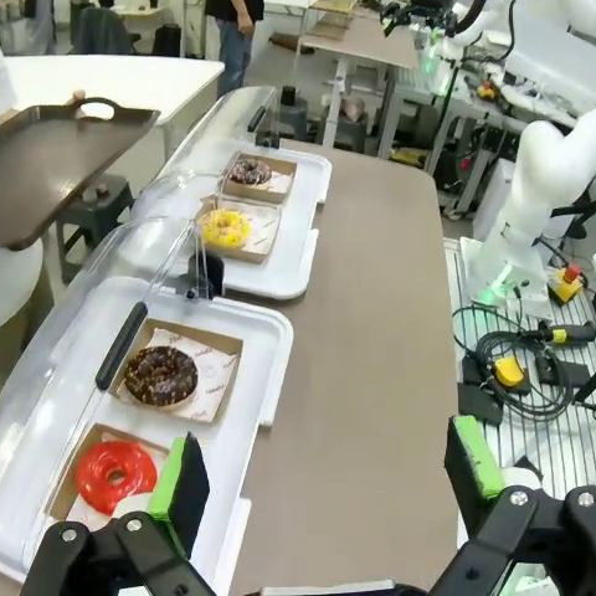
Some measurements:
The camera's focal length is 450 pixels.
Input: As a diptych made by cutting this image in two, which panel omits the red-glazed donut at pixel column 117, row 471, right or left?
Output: Right.
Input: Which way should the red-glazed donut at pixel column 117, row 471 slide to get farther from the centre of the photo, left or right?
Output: Left.
